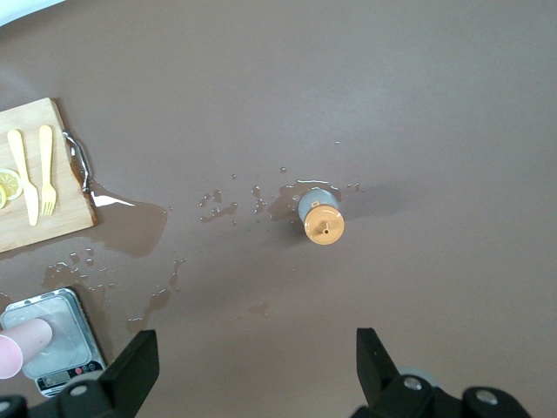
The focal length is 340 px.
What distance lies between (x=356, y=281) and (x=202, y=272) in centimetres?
28.9

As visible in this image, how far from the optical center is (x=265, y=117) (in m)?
0.589

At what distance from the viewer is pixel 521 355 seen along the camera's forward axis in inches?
24.72

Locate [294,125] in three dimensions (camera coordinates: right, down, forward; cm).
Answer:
(2.5, -14.8, 58.8)

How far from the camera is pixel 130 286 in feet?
2.132

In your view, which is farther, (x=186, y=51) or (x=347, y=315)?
(x=347, y=315)

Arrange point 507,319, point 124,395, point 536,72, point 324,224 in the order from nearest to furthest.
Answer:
1. point 124,395
2. point 324,224
3. point 536,72
4. point 507,319

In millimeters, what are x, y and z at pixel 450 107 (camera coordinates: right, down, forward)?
(289, -175, 569)

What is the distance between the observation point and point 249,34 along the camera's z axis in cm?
56.9

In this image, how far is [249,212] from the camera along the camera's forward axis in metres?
0.616

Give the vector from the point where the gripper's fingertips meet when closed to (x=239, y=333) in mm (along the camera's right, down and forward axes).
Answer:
(-68, 180, 489)

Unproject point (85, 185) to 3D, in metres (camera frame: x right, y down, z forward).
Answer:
(-0.358, -0.045, 0.615)

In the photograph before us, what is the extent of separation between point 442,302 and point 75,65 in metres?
0.792

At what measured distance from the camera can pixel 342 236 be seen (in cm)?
61.3

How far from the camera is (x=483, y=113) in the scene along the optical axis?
0.568 meters

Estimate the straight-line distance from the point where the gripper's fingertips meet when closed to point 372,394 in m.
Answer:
0.060

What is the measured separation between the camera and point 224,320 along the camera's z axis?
0.650 metres

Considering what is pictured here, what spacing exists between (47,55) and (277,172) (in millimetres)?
457

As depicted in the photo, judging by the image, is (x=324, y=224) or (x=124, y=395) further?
(x=324, y=224)

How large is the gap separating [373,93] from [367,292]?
35.5 cm

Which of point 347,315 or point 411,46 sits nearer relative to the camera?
point 411,46

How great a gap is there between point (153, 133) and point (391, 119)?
42.0 centimetres

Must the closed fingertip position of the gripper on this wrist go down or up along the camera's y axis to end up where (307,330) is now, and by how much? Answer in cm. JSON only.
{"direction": "down", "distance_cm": 17.0}

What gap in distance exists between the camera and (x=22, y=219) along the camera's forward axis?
621 mm

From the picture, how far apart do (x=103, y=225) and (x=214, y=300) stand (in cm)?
25.3

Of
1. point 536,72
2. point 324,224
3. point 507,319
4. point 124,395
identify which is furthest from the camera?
point 507,319

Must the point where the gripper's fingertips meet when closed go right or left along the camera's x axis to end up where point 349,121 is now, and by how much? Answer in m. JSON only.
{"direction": "right", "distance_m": 0.130}
